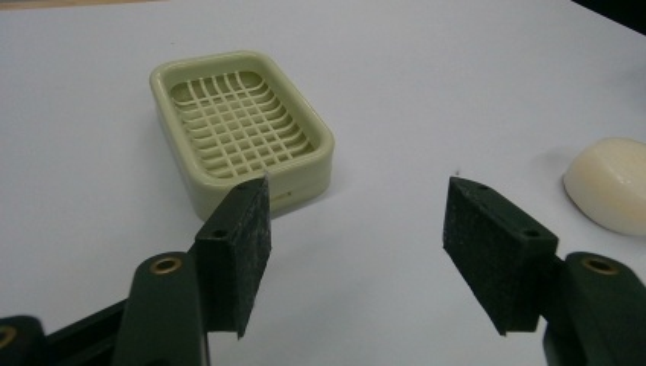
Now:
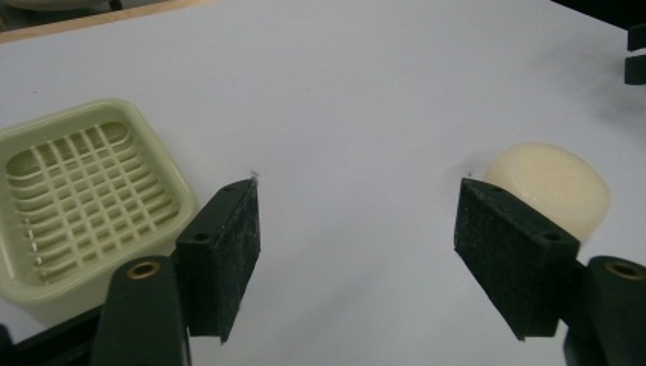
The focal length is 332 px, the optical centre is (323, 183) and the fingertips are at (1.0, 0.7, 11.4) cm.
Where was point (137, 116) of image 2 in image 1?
[275, 69]
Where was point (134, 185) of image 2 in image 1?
[270, 122]
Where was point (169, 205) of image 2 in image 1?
[304, 142]
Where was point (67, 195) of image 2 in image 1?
[218, 122]
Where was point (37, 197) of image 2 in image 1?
[195, 119]
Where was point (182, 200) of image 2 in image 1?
[320, 138]
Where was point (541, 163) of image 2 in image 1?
[634, 156]
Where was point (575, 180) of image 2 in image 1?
out of view
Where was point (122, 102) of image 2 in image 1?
[262, 56]
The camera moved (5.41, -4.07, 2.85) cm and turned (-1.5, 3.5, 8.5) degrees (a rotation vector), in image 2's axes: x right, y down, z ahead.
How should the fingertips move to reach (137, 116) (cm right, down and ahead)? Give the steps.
Same point in image 1: (275, 69)
Lens distortion: small
With the camera's turn undone = (275, 69) rotated by (1.5, -3.5, -8.5) degrees = (236, 68)
Disparity in x = 236 − 137 = 99 px
Pixels from centre = 236 − 323 = -87 px
Depth = (focal length × move right − pixels from centre × move ahead) / disparity = (332 × 5.41 − (-87) × 2.85) / 99 = (1796.12 − (-247.95)) / 99 = 2044.07 / 99 = 20.6 cm
Right of the camera = (x − centre x) × depth / focal length = (137 − 323) × 20.6 / 332 = -11.5 cm
Down from the camera = (y − centre y) × depth / focal length = (116 − 183) × 20.6 / 332 = -4.2 cm
From the fingertips = (right, down, depth) − fingertips = (-11.5, -4.2, 20.6) − (1.0, 0.7, 11.4) = (-12.5, -4.9, 9.2) cm
Between the fingers? no
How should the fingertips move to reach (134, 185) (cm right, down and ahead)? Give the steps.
Same point in image 1: (270, 122)
Lens distortion: small
With the camera's turn undone = (270, 122) rotated by (1.5, -3.5, -8.5) degrees = (239, 122)
Disparity in x = 239 − 134 = 105 px
Pixels from centre = 239 − 323 = -84 px
Depth = (focal length × move right − pixels from centre × move ahead) / disparity = (332 × 5.41 − (-84) × 2.85) / 105 = (1796.12 − (-239.4)) / 105 = 2035.52 / 105 = 19.4 cm
Right of the camera = (x − centre x) × depth / focal length = (134 − 323) × 19.4 / 332 = -11.0 cm
Down from the camera = (y − centre y) × depth / focal length = (185 − 183) × 19.4 / 332 = 0.1 cm
From the fingertips = (right, down, depth) − fingertips = (-11.0, 0.1, 19.4) − (1.0, 0.7, 11.4) = (-12.0, -0.6, 8.0) cm
Between the fingers? no
